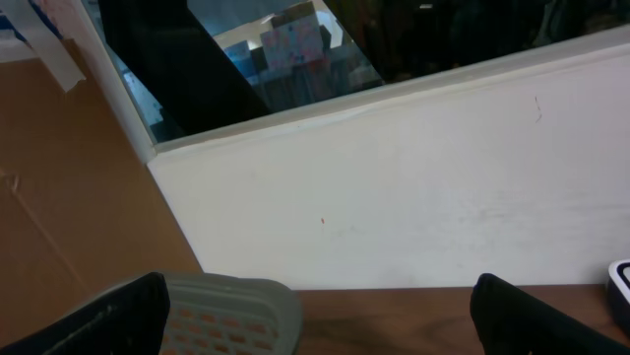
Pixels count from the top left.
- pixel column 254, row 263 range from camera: 27.7 inches
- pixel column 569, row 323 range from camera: 2.5 inches
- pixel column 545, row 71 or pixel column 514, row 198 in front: pixel column 545, row 71
